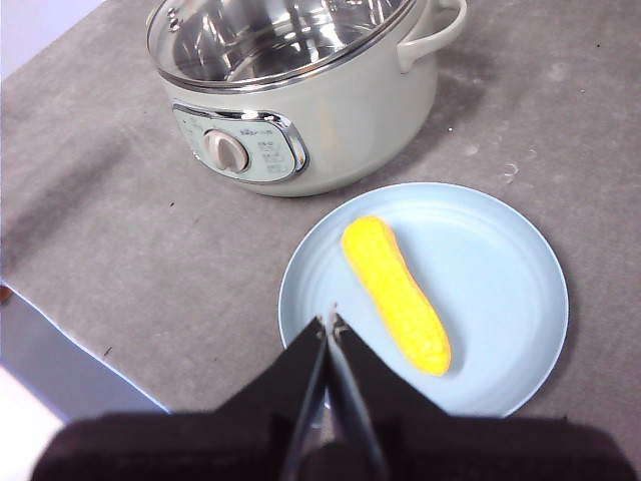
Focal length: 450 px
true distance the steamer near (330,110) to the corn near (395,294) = 0.141 meters.
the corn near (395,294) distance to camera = 0.322 meters.
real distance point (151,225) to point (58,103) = 0.326 meters.
